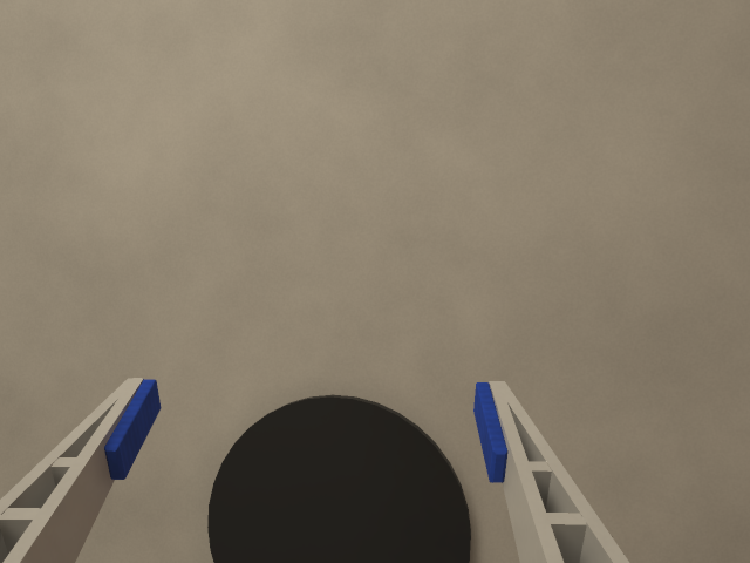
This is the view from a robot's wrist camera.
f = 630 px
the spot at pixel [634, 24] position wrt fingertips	Right 4 inches; up 2 inches; forward 5 inches.
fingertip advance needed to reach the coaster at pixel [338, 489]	3 inches.
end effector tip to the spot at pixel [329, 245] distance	4 inches.
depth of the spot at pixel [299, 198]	9 inches.
